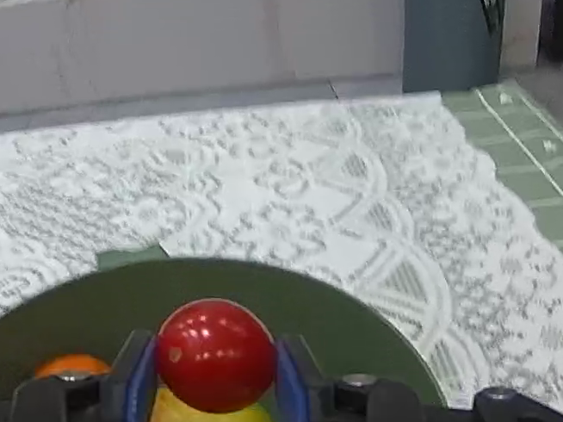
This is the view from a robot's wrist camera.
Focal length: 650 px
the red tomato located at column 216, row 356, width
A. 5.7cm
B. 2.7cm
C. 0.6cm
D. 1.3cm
B
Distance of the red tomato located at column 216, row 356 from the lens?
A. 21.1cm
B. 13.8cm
B
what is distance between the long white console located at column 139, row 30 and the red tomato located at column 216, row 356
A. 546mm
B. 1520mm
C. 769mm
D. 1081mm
B
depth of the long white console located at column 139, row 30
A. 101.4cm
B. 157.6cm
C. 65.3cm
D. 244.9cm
B
